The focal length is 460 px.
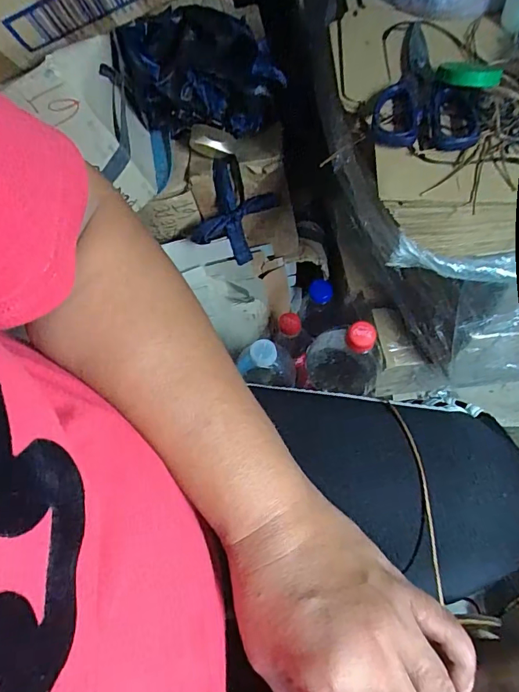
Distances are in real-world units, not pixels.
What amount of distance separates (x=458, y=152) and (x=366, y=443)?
243 mm

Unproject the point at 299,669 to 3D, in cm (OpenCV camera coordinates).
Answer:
(1.7, 13.7, 19.3)

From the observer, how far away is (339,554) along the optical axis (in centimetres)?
22.3

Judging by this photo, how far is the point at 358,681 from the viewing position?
0.613 ft

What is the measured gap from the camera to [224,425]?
0.232 m

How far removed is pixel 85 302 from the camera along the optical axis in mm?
232

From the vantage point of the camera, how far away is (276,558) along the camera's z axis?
0.712 feet

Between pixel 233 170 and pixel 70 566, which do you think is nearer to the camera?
pixel 70 566

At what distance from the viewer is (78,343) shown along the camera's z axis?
0.232 m

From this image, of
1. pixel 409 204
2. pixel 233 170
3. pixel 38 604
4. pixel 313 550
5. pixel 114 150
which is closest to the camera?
pixel 38 604

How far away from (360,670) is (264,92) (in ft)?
1.704

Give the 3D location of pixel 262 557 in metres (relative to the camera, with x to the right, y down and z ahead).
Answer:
(0.002, 0.102, 0.219)

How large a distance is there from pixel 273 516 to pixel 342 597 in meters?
0.046

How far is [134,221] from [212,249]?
312 mm

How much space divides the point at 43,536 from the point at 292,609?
0.123 metres

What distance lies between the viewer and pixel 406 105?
385 millimetres

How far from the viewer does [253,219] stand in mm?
551

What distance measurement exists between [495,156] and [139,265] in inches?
11.69

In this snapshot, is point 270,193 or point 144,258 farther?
point 270,193

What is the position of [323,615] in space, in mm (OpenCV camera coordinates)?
(28, 118, 199)

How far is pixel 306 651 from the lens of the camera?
19.3cm

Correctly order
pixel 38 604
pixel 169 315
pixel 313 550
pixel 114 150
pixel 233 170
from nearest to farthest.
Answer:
pixel 38 604, pixel 313 550, pixel 169 315, pixel 114 150, pixel 233 170

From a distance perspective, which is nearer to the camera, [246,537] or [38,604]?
[38,604]
